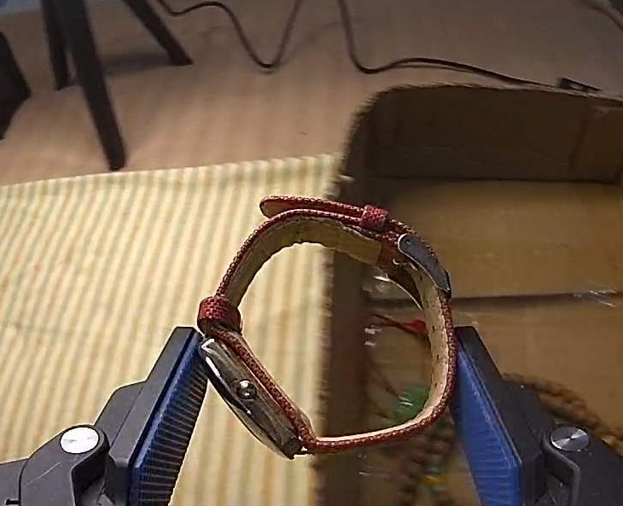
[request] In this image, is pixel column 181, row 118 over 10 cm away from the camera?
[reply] yes
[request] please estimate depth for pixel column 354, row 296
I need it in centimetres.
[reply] 22.6
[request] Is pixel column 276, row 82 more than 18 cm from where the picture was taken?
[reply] yes
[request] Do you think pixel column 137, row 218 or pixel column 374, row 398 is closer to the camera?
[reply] pixel column 374, row 398
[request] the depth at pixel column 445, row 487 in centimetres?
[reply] 19.4
